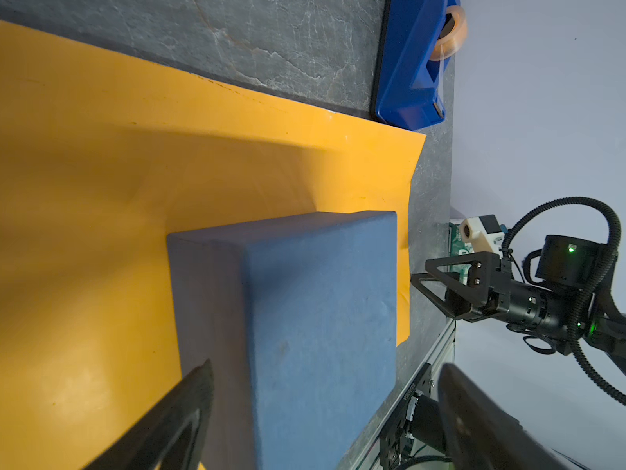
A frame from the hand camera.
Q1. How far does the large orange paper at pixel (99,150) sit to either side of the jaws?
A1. 9.9 centimeters to the left

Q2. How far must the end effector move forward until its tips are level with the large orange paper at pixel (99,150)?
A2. Approximately 6.3 centimeters

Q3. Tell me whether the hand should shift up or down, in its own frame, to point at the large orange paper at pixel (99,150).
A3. Up

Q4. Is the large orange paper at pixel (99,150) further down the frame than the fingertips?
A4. No

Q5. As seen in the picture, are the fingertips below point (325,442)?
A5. No

